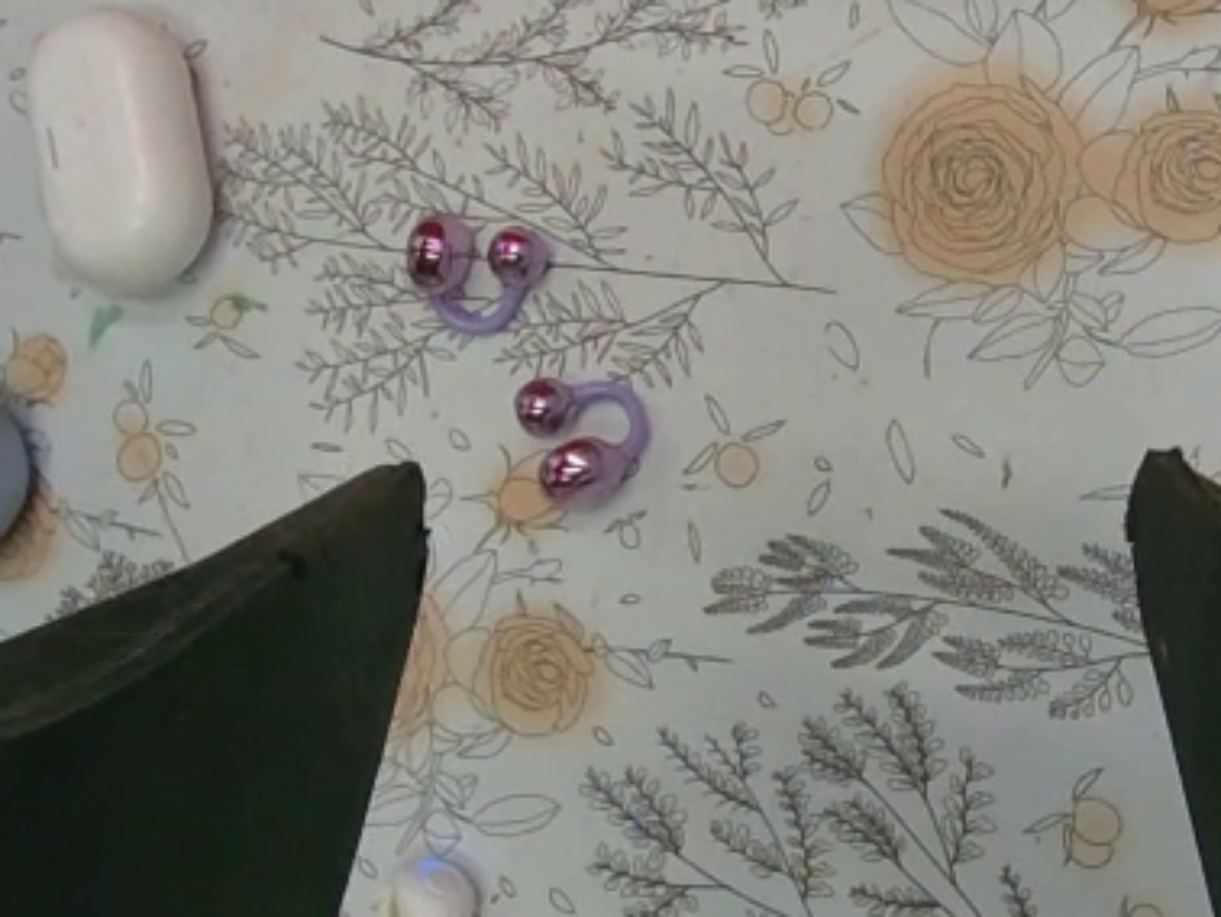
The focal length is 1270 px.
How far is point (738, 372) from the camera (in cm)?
26.8
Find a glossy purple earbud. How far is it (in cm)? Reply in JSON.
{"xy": [583, 469], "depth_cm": 26.1}
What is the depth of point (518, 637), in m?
0.277
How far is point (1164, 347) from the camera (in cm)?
24.6
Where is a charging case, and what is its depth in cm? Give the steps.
Location: (111, 75)
Opposite edges: (101, 12), (141, 294)
Size in pixels = sqrt((141 - 101)^2 + (294 - 12)^2) = 285 px
Real size ≈ 6.6 cm
Distance = focal length * real size / size in pixels = 1270 * 6.6 / 285 = 29.4 cm
